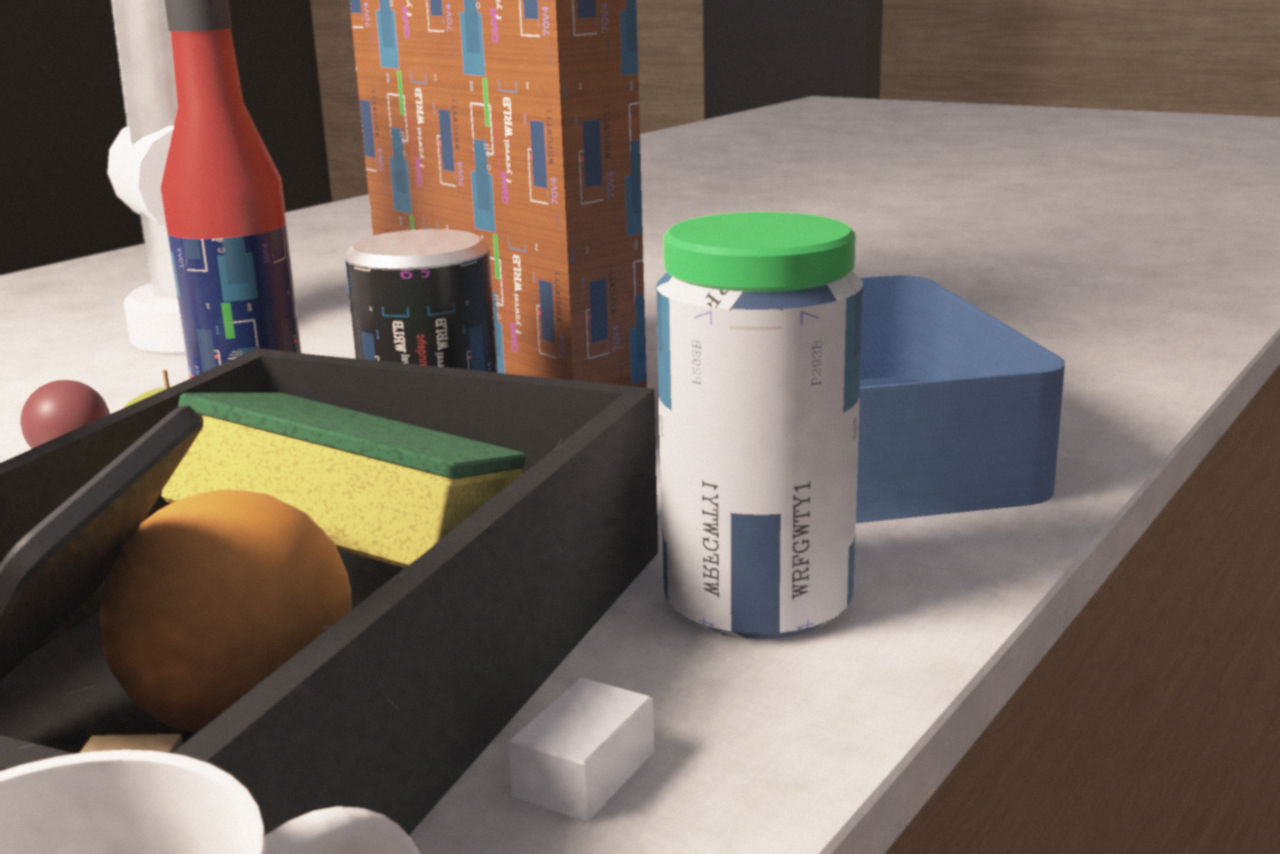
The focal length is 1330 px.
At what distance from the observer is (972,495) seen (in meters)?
0.607

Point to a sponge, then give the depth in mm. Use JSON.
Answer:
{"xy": [343, 469], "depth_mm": 465}

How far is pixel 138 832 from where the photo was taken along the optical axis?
10.67 inches

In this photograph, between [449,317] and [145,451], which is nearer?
[145,451]

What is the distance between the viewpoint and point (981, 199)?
132.0 centimetres

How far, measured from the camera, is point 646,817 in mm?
404

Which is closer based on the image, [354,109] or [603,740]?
[603,740]

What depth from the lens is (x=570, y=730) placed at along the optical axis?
41.0cm

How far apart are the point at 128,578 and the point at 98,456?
129mm

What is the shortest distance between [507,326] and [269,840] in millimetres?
470

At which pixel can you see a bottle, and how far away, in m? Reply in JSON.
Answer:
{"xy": [222, 203], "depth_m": 0.660}

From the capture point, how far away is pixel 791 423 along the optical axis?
46.9 cm

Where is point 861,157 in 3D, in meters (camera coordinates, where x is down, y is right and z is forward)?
(-0.323, 0.266, 1.591)

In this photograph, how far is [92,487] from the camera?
0.338m

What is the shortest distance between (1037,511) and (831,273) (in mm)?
208

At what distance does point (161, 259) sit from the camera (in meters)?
0.878

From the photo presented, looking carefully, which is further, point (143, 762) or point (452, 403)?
point (452, 403)

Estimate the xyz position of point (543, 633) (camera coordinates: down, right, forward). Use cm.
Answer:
(7.3, -3.4, 47.1)

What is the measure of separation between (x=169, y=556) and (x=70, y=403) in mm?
312
